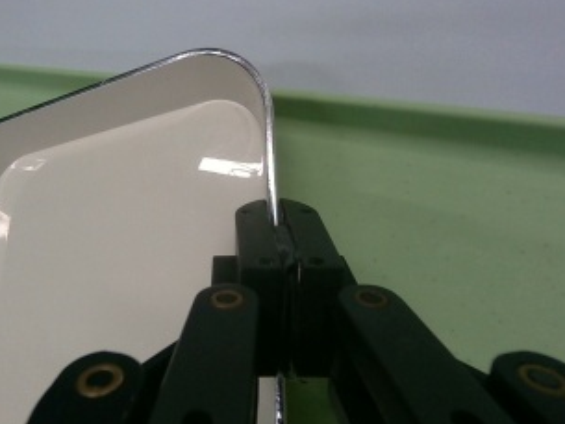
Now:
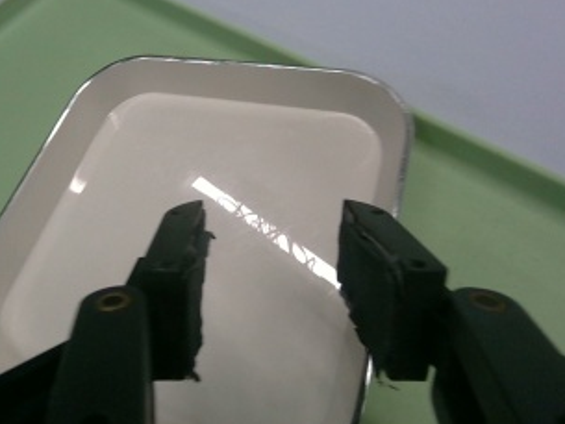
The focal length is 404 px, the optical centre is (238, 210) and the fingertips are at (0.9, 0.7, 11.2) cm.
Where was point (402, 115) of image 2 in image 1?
[252, 76]
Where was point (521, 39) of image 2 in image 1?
out of view
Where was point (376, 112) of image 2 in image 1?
[232, 84]
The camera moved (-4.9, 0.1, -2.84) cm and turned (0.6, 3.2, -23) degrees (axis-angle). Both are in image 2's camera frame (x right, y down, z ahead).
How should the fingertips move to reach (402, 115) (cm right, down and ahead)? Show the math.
Same point in image 1: (252, 76)
Lens distortion: small
Without the rotation = (252, 76) rotated by (-0.6, -3.2, 23) degrees = (280, 93)
Disparity in x = 280 - 402 = -122 px
Pixels from centre = 280 - 238 = 42 px
Depth = (focal length × move right - pixels from centre × move ahead) / disparity = (404 × (-4.9) - 42 × (-2.84)) / (-122) = (-1979.6 - (-119.28)) / (-122) = -1860.32 / (-122) = 15.2 cm
Right of the camera = (x - centre x) × depth / focal length = (402 - 238) × 15.2 / 404 = 6.2 cm
Down from the camera = (y - centre y) × depth / focal length = (115 - 210) × 15.2 / 404 = -3.6 cm
From the fingertips = (right, down, depth) - fingertips = (6.2, -3.6, 15.2) - (0.9, 0.7, 11.2) = (5.3, -4.3, 4.0) cm
Between the fingers? no
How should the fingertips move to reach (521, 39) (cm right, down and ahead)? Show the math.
Same point in image 1: out of view, so can't triangulate
Estimated depth ≈ 17.5 cm
Right of the camera ≈ 12.4 cm
Down from the camera ≈ -7.5 cm
From the fingertips = (right, down, depth) - fingertips = (12.4, -7.5, 17.5) - (0.9, 0.7, 11.2) = (11.5, -8.2, 6.3) cm
Between the fingers? no
